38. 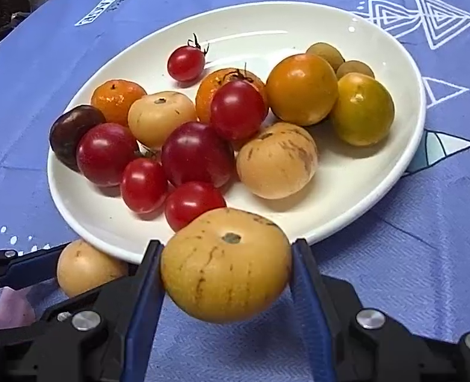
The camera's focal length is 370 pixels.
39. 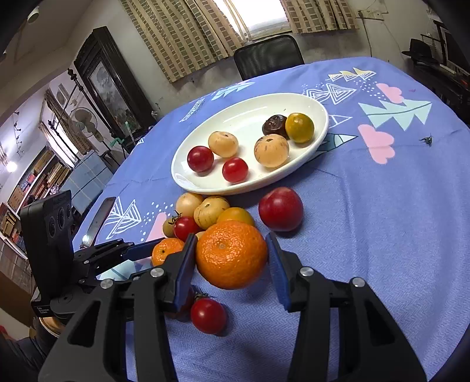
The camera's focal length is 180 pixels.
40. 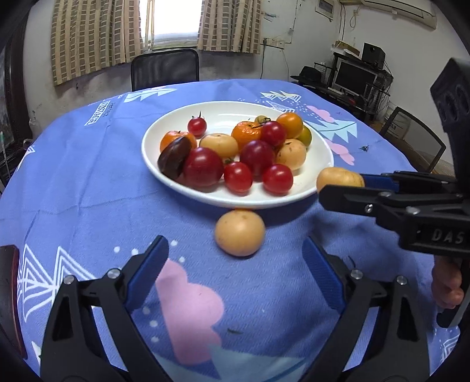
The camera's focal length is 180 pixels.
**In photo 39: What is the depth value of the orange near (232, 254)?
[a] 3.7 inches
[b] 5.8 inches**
a

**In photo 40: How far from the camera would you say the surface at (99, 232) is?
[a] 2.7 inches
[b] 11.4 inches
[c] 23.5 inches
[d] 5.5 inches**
d

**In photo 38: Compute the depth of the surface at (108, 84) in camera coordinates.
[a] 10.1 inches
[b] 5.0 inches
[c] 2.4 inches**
a

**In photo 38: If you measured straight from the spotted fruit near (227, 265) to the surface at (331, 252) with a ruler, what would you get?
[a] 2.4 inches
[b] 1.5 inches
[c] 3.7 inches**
c

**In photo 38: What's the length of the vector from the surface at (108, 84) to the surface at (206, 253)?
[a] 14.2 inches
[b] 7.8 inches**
b

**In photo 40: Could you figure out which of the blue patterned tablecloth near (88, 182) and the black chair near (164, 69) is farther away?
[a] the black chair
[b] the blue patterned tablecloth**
a

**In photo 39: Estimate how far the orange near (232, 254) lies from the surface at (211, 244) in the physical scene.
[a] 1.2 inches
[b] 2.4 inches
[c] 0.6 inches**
c

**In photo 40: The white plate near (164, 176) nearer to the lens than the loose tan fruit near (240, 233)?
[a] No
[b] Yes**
a

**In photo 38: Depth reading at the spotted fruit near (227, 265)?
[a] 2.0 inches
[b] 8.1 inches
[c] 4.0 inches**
c

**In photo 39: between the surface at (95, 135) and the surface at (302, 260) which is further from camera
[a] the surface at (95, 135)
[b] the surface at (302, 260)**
a

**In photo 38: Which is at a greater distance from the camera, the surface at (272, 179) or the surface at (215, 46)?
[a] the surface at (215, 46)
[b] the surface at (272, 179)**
a

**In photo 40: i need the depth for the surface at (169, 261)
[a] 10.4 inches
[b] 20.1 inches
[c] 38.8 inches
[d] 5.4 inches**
d

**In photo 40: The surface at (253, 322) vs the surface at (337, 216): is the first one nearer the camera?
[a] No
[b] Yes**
b

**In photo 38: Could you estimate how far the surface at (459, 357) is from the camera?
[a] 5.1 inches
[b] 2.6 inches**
b

